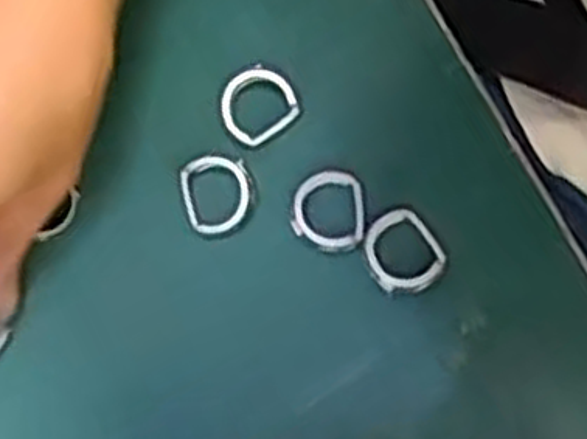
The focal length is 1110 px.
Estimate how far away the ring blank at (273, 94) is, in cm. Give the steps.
Edges: (224, 129), (291, 82)
Real size ≈ 2.5 cm
Size in the image = sqrt((291 - 224)^2 + (129 - 82)^2) = 82 px
Depth = focal length * real size / size in the image = 1110 * 2.5 / 82 = 33.8 cm
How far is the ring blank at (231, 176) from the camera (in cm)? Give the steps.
Edges: (215, 154), (215, 239)
Real size ≈ 2.6 cm
Size in the image = 239 - 154 = 85 px
Depth = focal length * real size / size in the image = 1110 * 2.6 / 85 = 34.0 cm
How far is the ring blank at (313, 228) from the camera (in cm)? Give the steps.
Edges: (328, 168), (327, 253)
Real size ≈ 2.6 cm
Size in the image = sqrt((328 - 327)^2 + (253 - 168)^2) = 85 px
Depth = focal length * real size / size in the image = 1110 * 2.6 / 85 = 34.0 cm
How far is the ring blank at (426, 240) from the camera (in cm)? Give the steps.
Edges: (376, 218), (430, 289)
Real size ≈ 2.7 cm
Size in the image = sqrt((430 - 376)^2 + (289 - 218)^2) = 89 px
Depth = focal length * real size / size in the image = 1110 * 2.7 / 89 = 33.7 cm
